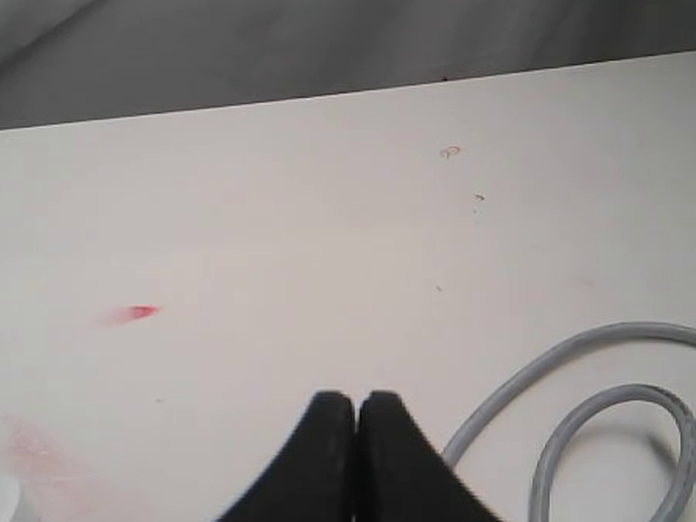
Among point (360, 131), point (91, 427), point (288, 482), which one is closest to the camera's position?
point (288, 482)

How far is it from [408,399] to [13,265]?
293 mm

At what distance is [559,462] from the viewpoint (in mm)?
332

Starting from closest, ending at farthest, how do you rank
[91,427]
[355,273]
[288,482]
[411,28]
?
1. [288,482]
2. [91,427]
3. [355,273]
4. [411,28]

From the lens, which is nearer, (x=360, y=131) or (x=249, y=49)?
(x=360, y=131)

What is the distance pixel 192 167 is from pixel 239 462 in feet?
0.995

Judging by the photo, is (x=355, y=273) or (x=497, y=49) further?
(x=497, y=49)

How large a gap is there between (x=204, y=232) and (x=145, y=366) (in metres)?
0.129

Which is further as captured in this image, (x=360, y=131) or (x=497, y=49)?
(x=497, y=49)

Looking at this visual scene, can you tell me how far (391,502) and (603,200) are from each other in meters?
0.444

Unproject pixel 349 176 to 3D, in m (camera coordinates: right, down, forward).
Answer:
(0.001, -0.061, 0.556)

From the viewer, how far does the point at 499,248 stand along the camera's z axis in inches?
18.22

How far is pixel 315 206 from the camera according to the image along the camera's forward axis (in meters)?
0.527

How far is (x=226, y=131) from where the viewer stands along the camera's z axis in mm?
641

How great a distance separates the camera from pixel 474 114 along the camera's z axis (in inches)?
24.22

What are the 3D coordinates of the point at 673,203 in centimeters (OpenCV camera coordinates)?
(20.3, -3.6, 48.2)

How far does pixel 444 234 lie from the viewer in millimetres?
481

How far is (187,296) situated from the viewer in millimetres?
458

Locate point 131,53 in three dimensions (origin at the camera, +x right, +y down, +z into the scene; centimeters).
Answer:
(-27.1, -25.9, 96.7)

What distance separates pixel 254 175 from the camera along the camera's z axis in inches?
22.62

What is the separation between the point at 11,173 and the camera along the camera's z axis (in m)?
0.621

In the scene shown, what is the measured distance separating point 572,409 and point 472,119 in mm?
311

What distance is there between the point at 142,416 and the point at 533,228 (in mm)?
257
